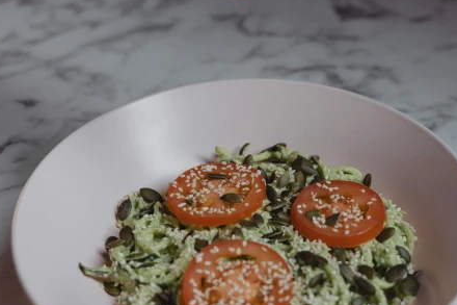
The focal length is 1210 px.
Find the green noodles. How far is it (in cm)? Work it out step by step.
Location: (314, 295)
Opposite edges: (89, 276), (417, 279)
Size in the image = sqrt((417 - 89)^2 + (279 - 276)^2) = 328 px
Real size ≈ 15.3 cm
Distance = focal length * real size / size in the image = 1210 * 15.3 / 328 = 56.4 cm
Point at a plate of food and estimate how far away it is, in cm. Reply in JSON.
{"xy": [249, 234], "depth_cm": 59.8}
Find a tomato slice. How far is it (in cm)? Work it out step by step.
Location: (236, 288)
Opposite edges: (182, 302), (291, 274)
Size in the image = sqrt((291 - 182)^2 + (302 - 274)^2) = 113 px
Real size ≈ 5.1 cm
Distance = focal length * real size / size in the image = 1210 * 5.1 / 113 = 54.6 cm
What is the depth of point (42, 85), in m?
0.80
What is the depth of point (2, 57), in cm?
83.1
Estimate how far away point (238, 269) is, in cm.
56.3
